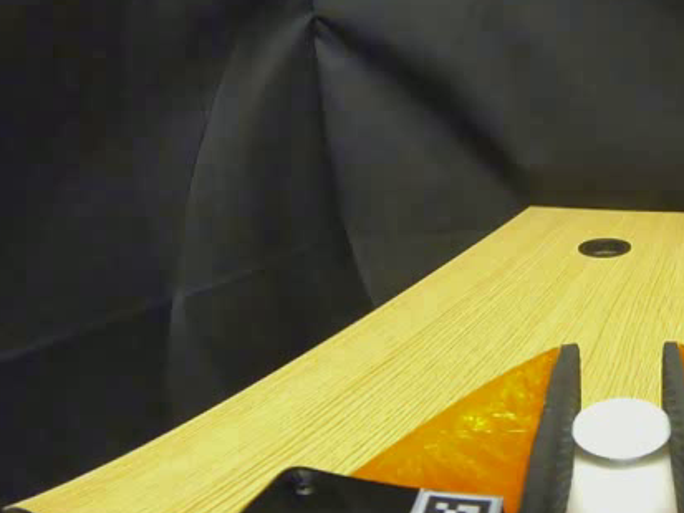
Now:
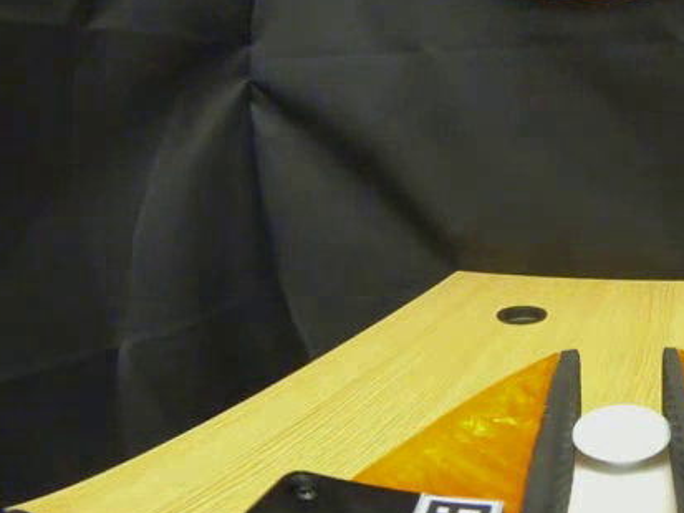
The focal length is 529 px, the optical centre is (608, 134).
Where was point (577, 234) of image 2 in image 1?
[659, 167]
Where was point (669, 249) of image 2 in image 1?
out of view
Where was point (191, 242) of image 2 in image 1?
[252, 183]
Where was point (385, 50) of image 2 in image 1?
out of view
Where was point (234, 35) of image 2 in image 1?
out of view
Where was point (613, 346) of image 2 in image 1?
out of view
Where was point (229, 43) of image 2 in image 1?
out of view
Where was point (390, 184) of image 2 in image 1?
[463, 118]
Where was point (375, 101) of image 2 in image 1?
[448, 33]
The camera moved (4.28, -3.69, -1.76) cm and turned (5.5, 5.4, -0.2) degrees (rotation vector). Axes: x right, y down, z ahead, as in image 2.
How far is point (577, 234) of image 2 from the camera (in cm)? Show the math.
Match in image 1: (659, 167)
Lens distortion: too large to triangulate
Estimated depth ≈ 68.6 cm
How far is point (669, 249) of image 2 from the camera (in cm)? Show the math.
Match in image 1: out of view, so can't triangulate
Estimated depth ≈ 67.3 cm
